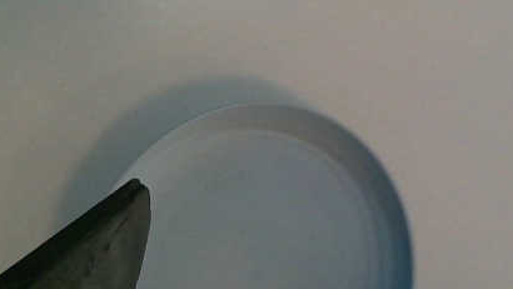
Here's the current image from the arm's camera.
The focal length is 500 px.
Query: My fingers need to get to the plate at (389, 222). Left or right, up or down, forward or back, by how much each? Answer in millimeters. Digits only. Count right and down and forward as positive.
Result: +44, +157, +157
